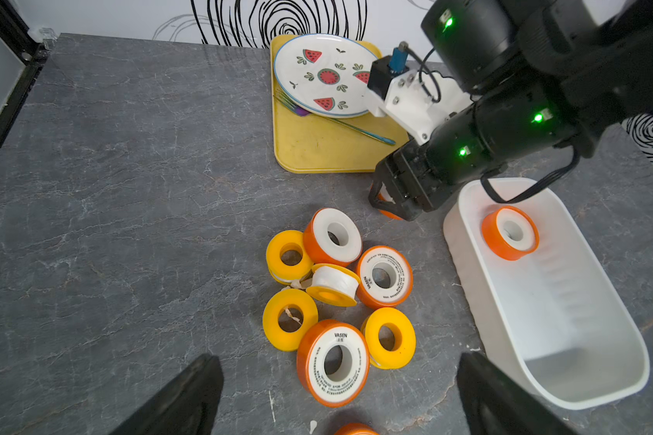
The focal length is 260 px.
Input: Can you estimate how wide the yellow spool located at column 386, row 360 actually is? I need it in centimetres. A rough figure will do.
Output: About 6 cm
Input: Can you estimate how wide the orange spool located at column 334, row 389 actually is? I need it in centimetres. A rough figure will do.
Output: About 7 cm
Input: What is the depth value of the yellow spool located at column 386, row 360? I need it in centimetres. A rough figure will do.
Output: About 27 cm
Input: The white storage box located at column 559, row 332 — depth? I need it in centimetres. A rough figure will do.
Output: About 34 cm
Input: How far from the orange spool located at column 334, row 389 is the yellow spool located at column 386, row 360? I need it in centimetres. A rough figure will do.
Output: About 6 cm
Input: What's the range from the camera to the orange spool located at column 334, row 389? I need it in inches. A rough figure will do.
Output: About 10 in
